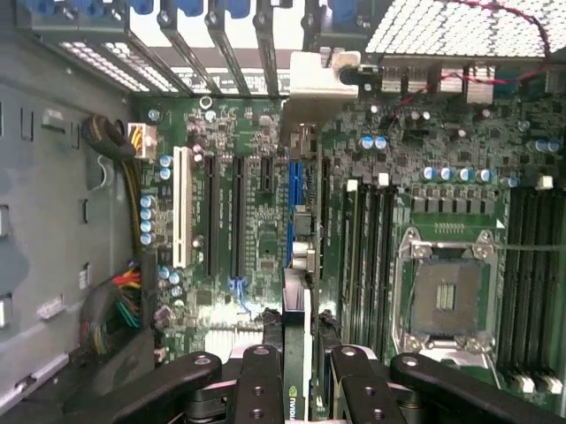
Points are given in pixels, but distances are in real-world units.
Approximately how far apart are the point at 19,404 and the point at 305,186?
199mm

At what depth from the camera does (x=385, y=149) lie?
0.835ft

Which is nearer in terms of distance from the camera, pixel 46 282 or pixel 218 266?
pixel 46 282

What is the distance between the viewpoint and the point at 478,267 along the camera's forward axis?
25.8 cm

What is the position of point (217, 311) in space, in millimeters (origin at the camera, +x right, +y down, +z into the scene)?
(-50, 73, 265)

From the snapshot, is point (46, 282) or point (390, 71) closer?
point (46, 282)

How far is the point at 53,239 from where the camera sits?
0.583 feet

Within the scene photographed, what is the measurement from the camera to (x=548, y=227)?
0.837ft

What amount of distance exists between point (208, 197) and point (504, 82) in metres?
0.227

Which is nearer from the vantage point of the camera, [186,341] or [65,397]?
[65,397]

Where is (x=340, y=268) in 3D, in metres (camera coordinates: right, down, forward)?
(0.044, 0.040, 0.260)

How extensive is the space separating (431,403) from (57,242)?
0.184 m

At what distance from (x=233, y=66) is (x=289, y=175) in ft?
0.280

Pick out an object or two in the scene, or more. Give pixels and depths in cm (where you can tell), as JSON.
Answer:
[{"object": "blue connector strip", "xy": [294, 180], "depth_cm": 24.7}, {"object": "square CPU socket", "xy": [447, 296], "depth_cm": 26.2}, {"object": "gpu", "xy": [302, 256]}, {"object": "green motherboard", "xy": [265, 239], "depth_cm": 26.1}]

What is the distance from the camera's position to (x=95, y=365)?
0.608 ft

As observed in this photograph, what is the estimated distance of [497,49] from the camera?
0.203 m

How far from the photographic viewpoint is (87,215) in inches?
8.11

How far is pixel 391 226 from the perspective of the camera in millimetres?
254
